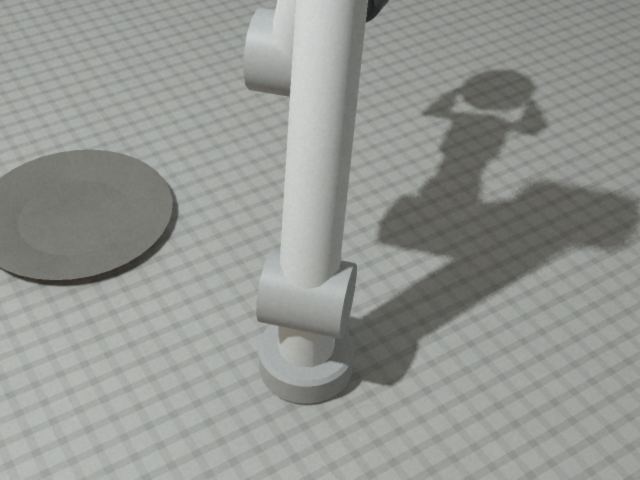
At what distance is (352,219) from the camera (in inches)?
42.54

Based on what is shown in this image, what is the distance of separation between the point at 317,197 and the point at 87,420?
12.65 inches

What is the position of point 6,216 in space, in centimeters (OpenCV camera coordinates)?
(-36.6, -2.7, 105.5)

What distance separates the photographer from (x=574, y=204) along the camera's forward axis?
1111mm

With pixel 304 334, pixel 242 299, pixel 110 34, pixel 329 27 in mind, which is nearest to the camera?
pixel 329 27

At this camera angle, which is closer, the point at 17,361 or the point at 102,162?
the point at 17,361

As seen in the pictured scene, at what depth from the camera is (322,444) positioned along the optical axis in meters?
0.850

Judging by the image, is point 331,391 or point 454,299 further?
point 454,299

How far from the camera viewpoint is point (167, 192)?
3.561 feet

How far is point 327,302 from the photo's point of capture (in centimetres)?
80.1

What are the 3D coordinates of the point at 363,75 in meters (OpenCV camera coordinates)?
(0.063, -0.238, 1.307)

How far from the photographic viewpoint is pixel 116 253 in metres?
1.012

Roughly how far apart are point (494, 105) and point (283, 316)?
1.916ft

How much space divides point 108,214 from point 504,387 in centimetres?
49.8

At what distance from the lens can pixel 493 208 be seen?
1.102 m

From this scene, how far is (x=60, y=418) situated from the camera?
86.3cm

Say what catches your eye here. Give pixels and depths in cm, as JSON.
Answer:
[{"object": "plate", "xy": [79, 214], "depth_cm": 106.8}]

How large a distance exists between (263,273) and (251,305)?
169 mm
